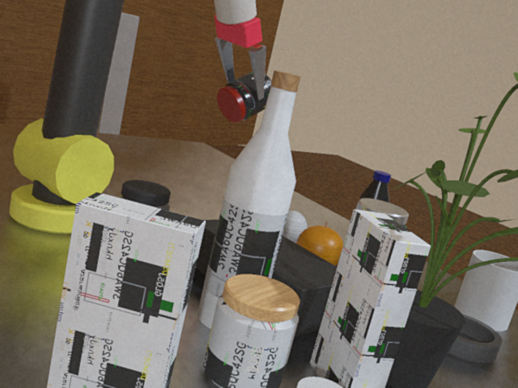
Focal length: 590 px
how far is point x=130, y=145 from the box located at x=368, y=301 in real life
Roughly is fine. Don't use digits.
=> one hundred five centimetres
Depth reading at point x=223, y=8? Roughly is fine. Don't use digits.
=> one hundred two centimetres
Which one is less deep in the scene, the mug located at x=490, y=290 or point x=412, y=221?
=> the mug located at x=490, y=290
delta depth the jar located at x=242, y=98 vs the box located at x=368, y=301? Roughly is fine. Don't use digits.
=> fifty-six centimetres
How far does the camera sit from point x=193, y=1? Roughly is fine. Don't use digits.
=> four hundred ninety-five centimetres
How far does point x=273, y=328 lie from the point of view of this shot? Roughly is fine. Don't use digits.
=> fifty-five centimetres
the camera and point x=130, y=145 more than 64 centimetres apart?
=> yep
